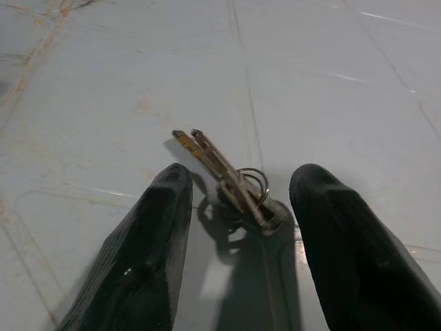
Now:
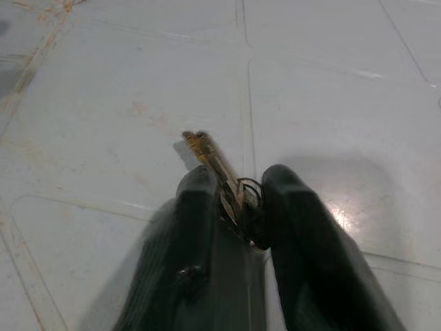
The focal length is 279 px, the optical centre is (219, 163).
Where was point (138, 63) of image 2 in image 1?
[139, 66]
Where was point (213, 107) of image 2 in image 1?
[217, 107]
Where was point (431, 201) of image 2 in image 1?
[425, 191]
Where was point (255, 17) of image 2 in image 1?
[248, 27]
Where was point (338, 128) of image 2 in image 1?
[335, 127]
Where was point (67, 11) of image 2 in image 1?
[63, 15]
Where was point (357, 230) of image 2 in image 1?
hidden
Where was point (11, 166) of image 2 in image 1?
[13, 163]
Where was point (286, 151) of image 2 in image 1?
[290, 147]
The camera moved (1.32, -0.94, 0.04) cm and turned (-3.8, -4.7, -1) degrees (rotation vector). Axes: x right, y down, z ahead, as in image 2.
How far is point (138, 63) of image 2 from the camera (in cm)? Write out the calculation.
Match in image 1: (139, 66)
Lens distortion: small
Corrected for the turn = (139, 66) rotated by (3.8, 4.7, 1) degrees = (163, 46)
Shift in x = 163 - 138 = 25 px
Pixels from centre = 163 - 219 = -56 px
Depth = (focal length × move right - pixels from centre × move ahead) / shift = (279 × 1.32 - (-56) × 0.04) / 25 = (368.28 - (-2.24)) / 25 = 370.52 / 25 = 14.8 cm
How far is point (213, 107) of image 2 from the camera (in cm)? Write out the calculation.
Match in image 1: (217, 107)
Lens distortion: small
Corrected for the turn = (217, 107) rotated by (3.8, 4.7, 1) degrees = (241, 87)
Shift in x = 241 - 213 = 28 px
Pixels from centre = 241 - 219 = 22 px
Depth = (focal length × move right - pixels from centre × move ahead) / shift = (279 × 1.32 - 22 × 0.04) / 28 = (368.28 - 0.88) / 28 = 367.4 / 28 = 13.1 cm
